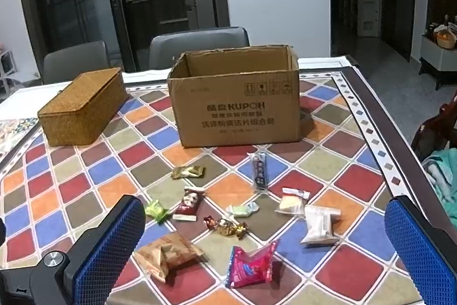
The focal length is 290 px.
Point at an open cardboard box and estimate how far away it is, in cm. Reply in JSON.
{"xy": [236, 95], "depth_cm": 50.3}
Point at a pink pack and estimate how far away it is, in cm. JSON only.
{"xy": [253, 265], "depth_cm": 29.9}
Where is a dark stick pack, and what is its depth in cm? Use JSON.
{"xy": [260, 171], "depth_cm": 47.0}
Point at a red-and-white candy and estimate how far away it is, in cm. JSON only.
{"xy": [189, 204], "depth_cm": 41.0}
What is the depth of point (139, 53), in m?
3.507
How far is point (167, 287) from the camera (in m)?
0.302
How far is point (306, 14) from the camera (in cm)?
161.7
